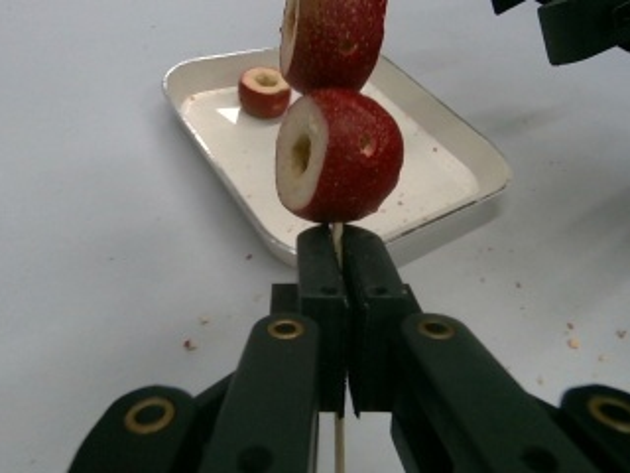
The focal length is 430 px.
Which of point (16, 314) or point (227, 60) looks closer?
point (16, 314)

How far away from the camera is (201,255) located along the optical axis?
17.5 cm

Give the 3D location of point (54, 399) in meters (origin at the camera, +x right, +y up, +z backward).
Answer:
(-0.081, -0.051, -0.128)

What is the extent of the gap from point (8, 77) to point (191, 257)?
0.503 ft

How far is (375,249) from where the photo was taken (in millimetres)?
94

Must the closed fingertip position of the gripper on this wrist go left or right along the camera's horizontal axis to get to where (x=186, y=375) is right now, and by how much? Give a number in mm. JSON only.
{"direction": "left", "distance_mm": 47}

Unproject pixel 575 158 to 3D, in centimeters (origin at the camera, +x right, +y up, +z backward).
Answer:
(17.3, 5.2, -29.2)

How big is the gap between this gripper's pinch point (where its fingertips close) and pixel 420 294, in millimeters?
87

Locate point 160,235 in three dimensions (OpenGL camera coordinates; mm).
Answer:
(-65, 0, -176)

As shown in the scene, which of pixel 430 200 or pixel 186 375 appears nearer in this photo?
pixel 186 375

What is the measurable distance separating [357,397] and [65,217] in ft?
0.49

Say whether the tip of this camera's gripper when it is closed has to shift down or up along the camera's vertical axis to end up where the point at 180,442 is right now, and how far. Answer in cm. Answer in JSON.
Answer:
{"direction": "down", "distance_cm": 1.8}

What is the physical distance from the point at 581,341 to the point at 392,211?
0.10 metres

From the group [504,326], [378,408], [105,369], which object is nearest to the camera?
[378,408]

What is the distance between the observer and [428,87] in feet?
1.02

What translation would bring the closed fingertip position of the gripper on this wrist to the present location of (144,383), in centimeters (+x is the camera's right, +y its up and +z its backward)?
(-5.9, -4.1, -2.3)

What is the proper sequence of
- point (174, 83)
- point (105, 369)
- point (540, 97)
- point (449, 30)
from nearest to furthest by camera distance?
1. point (105, 369)
2. point (174, 83)
3. point (540, 97)
4. point (449, 30)

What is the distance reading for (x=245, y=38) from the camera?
29.9cm

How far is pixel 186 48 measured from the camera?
275 millimetres

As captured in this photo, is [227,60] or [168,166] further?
[227,60]

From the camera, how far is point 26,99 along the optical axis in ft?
0.69

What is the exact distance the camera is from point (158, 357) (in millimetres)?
144

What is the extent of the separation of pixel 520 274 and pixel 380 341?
0.16 meters

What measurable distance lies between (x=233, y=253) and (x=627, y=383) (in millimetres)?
172

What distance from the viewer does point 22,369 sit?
131 mm

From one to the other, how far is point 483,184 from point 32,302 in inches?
8.72

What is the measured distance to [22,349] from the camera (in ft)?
0.44
